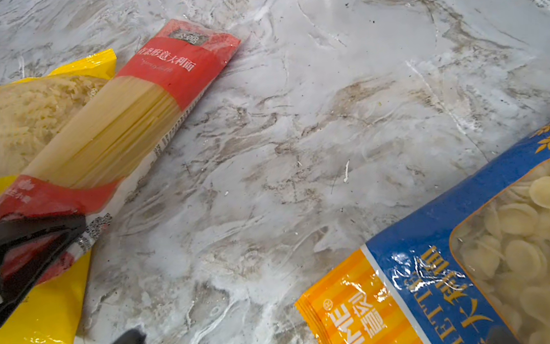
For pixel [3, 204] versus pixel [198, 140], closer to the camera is pixel [3, 204].
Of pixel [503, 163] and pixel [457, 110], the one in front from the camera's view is pixel [503, 163].
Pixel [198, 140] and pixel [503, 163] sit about twenty-seven centimetres from each other.
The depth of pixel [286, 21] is thirty-seven centimetres.
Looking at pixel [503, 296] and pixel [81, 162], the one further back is pixel [81, 162].
